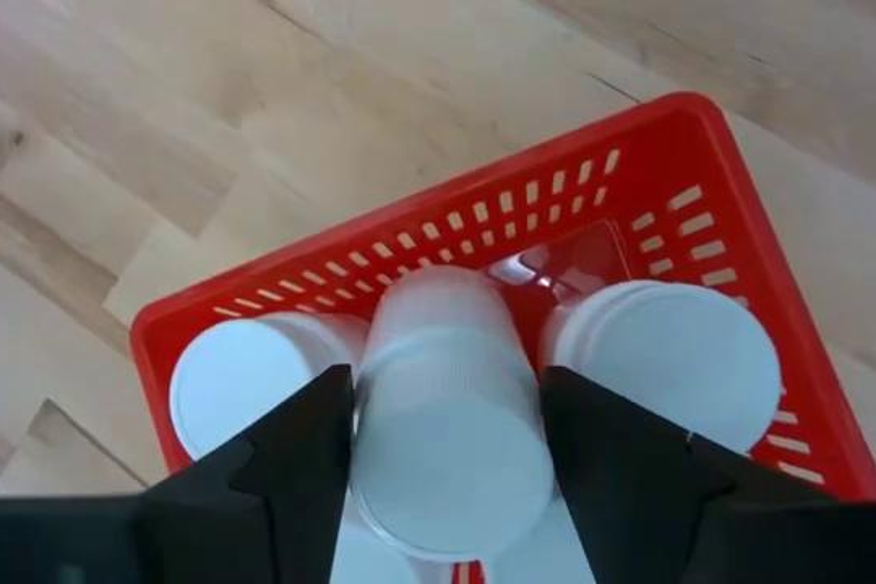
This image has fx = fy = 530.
How far to the side of the end effector does the bottle at (450, 425) lie?
2 mm left

